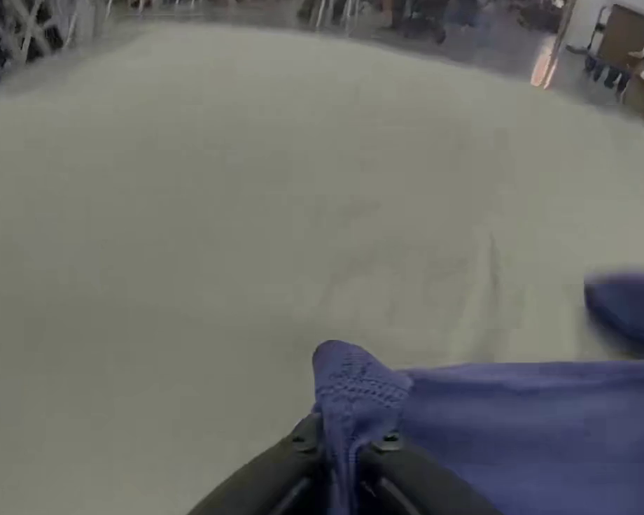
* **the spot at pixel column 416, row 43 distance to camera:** 136.7 in
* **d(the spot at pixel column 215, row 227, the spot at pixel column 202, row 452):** 9.3 in
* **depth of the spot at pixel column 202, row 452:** 9.6 in
